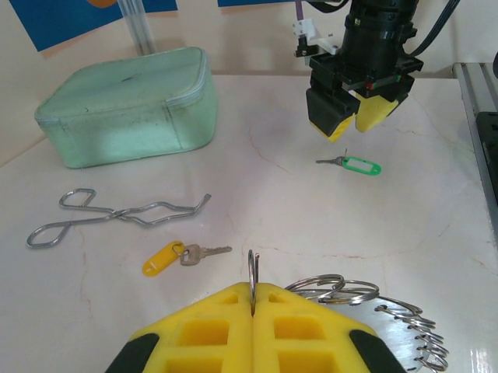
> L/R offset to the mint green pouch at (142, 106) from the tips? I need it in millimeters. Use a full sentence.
The horizontal offset in the image from the tool tip to the mint green pouch at (142, 106) is 154 millimeters to the left.
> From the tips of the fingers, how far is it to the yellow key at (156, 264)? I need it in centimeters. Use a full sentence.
The Euclidean distance from the gripper fingertips to the yellow key at (156, 264) is 24.4 centimeters.
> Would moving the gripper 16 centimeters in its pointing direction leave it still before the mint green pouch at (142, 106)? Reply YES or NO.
YES
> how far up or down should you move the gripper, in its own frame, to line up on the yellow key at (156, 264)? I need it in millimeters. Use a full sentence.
The gripper's vertical error to the yellow key at (156, 264), expressed in its own frame, is 136 millimeters down.
